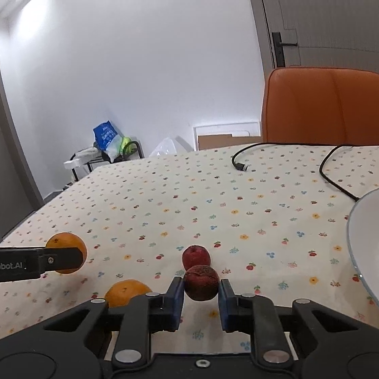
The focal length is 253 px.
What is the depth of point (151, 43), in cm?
139.6
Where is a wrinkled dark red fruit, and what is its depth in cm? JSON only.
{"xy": [201, 281], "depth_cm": 13.0}
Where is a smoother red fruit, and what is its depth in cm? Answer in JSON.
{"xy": [196, 257], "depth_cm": 20.8}
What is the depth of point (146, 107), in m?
1.694
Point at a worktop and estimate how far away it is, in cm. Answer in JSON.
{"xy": [162, 202], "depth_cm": 33.8}
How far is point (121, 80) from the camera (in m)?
1.610
